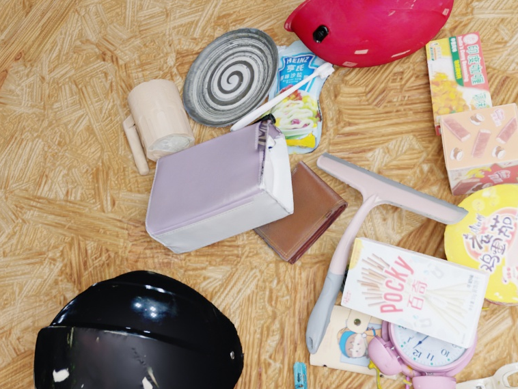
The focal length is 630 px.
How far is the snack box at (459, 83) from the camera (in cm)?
87.1
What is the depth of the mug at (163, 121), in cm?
99.3
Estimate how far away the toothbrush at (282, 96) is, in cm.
92.8
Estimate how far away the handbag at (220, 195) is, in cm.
89.1
